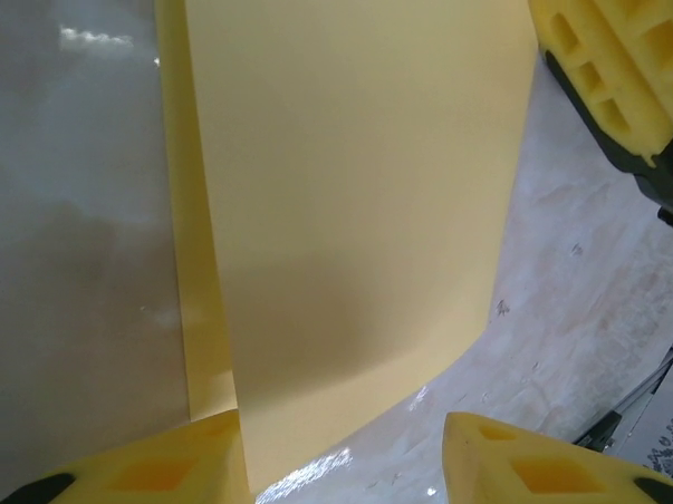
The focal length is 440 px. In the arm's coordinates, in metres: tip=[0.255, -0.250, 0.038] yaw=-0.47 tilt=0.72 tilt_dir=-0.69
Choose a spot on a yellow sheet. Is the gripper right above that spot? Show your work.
Yellow sheet: pixel (361, 122)
Where the gripper would land: (291, 368)
Gap right in the picture ≈ 0.022 m
Gap up in the picture ≈ 0.056 m
Picture right, in the arm's axes = (cos(yaw), sin(yaw)) = (cos(-0.47), sin(-0.47)) = (0.892, -0.453)
Picture up, in the arm's axes = (-sin(yaw), cos(yaw)) = (0.453, 0.892)
Move = gap right * picture right + gap up * picture up = 0.022 * (0.892, -0.453) + 0.056 * (0.453, 0.892) = (0.045, 0.040) m
Goal = tip + move = (0.255, -0.250) + (0.045, 0.040) = (0.300, -0.210) m
Length of the move = sqrt(0.045^2 + 0.040^2) = 0.060 m
Lined up (within 0.02 m)? 0.060 >= 0.02, so no
